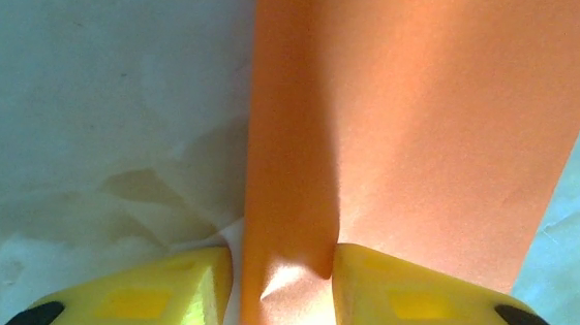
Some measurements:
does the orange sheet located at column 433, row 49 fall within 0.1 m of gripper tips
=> Yes
